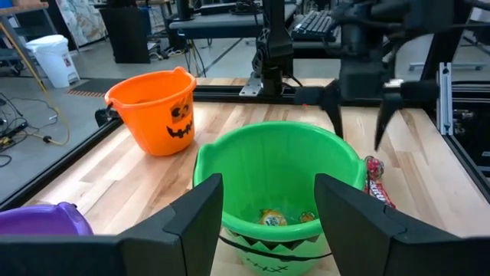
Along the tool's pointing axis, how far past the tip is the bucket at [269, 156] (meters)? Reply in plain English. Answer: For the fingertips to be even with the bucket at [269, 156], the arm must advance 0.212 meters.
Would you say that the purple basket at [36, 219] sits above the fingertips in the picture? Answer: No.
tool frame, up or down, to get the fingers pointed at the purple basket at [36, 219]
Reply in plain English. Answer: To aim directly at the purple basket at [36, 219], the end effector must shift, in its own frame, down.
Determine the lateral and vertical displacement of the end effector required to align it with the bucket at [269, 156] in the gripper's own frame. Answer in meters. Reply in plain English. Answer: The alignment correction needed for the bucket at [269, 156] in the gripper's own frame is 0.020 meters to the right and 0.080 meters down.
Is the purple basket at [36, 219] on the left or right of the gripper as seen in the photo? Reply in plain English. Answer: The purple basket at [36, 219] is positioned to the gripper's left.
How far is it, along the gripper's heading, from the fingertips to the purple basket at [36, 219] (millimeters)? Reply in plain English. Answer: Projected onto the approach axis, the distance from the fingertips to the purple basket at [36, 219] comes to 94 millimeters.
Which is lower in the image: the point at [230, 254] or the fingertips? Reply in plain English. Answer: The point at [230, 254] is lower in the image.
